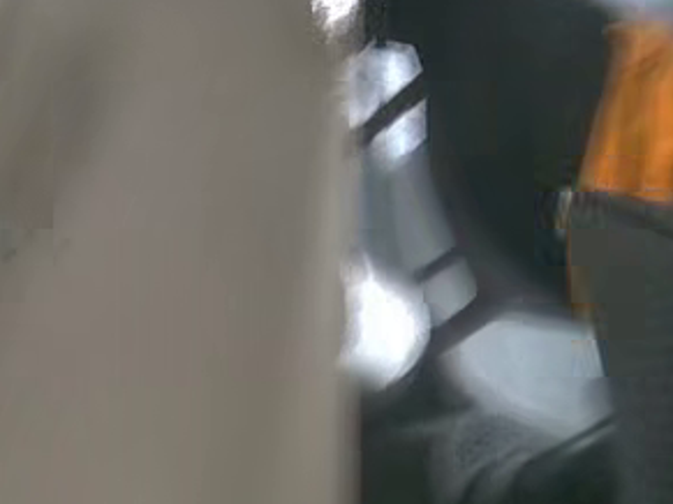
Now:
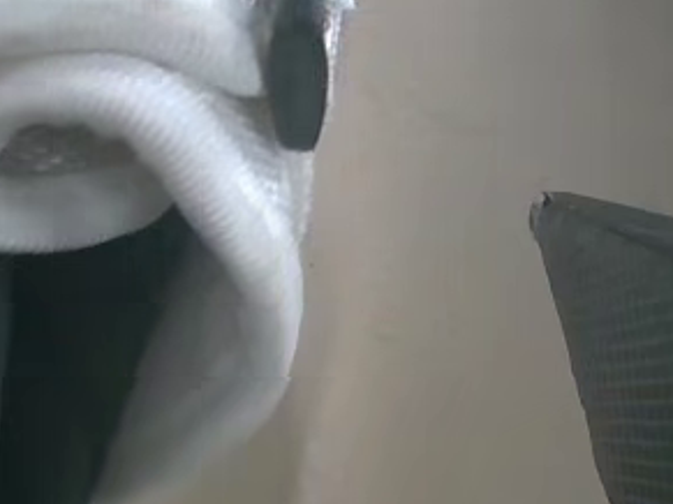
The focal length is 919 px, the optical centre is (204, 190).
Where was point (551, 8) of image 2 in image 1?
[91, 34]
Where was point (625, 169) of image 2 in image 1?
[96, 201]
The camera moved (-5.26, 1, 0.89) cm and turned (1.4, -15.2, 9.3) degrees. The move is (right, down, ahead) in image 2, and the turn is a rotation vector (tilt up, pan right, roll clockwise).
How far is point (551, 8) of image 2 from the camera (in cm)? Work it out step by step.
Match in image 1: (91, 34)
Lens distortion: small
Corrected for the turn = (91, 34) rotated by (-1.4, 15.2, -9.3) degrees = (313, 58)
Disparity in x = 313 − 551 = -238 px
Pixels from centre = 313 − 204 = 109 px
Depth = (focal length × move right − pixels from centre × move ahead) / disparity = (919 × (-5.26) − 109 × 0.89) / (-238) = (-4833.94 − 97.01) / (-238) = -4930.95 / (-238) = 20.7 cm
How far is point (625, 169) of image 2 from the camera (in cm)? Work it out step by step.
Match in image 1: (96, 201)
Lens distortion: small
Corrected for the turn = (96, 201) rotated by (-1.4, 15.2, -9.3) degrees = (345, 221)
Disparity in x = 345 − 625 = -280 px
Pixels from centre = 345 − 204 = 141 px
Depth = (focal length × move right − pixels from centre × move ahead) / disparity = (919 × (-5.26) − 141 × 0.89) / (-280) = (-4833.94 − 125.49) / (-280) = -4959.43 / (-280) = 17.7 cm
